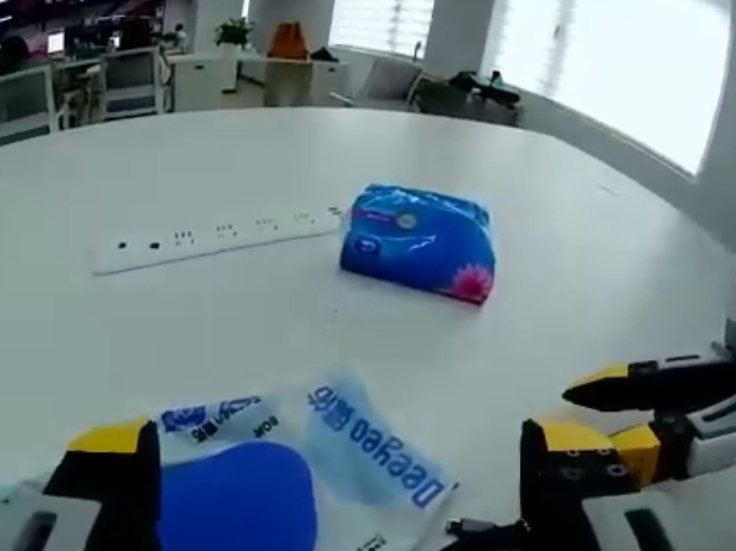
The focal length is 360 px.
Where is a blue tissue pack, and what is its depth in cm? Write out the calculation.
Location: (417, 238)
Edges: (351, 222), (493, 257)
Apparent span = √((493 − 351)² + (257 − 222)²) = 146 px
Physical span ≈ 12.9 cm
Depth = focal length × physical span ÷ apparent span = 360 × 12.9 ÷ 146 = 31.8 cm
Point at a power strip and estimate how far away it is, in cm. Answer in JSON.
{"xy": [130, 252], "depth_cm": 28.6}
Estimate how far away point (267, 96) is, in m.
3.391
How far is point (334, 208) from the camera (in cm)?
41.8
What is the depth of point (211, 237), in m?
0.329
